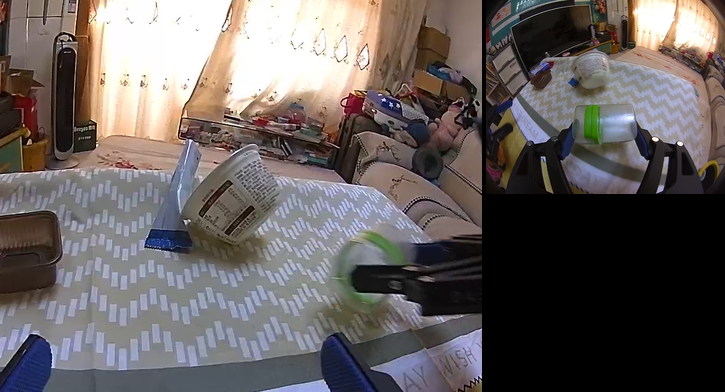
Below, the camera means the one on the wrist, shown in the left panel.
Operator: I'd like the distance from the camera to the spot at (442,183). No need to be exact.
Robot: It's 7 feet away.
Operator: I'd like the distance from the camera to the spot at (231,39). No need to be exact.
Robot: It's 8 feet away.
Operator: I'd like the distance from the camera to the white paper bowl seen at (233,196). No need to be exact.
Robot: It's 1 foot away.
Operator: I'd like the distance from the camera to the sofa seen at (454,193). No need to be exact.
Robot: It's 6 feet away.
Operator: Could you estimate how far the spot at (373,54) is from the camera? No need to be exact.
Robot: It's roughly 9 feet from the lens.
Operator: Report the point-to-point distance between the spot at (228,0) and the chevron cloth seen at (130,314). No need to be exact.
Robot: About 9 feet apart.
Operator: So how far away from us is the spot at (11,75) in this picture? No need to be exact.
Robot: Maybe 5 feet.
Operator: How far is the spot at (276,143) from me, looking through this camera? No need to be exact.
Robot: Looks like 8 feet.
